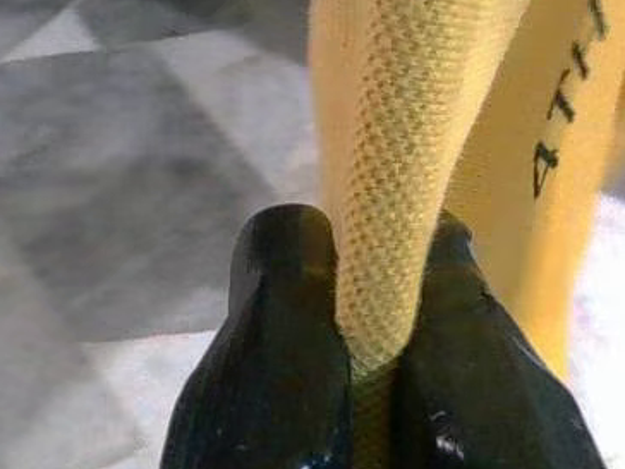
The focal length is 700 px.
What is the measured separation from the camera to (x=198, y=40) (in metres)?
1.02

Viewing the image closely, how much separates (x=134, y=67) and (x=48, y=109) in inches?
5.31

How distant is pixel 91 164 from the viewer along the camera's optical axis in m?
0.94

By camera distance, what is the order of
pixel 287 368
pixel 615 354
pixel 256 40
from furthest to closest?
pixel 256 40 > pixel 615 354 > pixel 287 368

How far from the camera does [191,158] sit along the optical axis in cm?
93.9

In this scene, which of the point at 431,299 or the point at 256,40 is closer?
the point at 431,299

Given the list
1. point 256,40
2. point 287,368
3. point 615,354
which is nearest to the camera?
point 287,368

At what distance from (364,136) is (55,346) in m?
0.85

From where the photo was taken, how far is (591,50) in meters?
0.17

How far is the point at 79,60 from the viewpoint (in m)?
1.01

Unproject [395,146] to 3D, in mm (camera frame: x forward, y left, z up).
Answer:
(62, -7, 8)

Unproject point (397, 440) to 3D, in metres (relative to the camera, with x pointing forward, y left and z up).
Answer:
(0.067, -0.008, -0.020)

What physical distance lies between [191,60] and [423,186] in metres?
0.99

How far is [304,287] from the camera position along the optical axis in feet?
0.22

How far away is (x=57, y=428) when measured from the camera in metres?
0.81

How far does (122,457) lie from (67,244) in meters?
0.28

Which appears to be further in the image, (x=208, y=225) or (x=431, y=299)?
(x=208, y=225)

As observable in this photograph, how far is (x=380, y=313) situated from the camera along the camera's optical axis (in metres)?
0.07

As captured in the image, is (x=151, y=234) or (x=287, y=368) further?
(x=151, y=234)

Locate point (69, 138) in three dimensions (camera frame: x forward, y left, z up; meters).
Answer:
(0.953, 0.336, 0.133)

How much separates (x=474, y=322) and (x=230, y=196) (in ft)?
2.83

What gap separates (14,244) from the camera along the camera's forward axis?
891 millimetres

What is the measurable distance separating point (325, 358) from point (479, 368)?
14mm
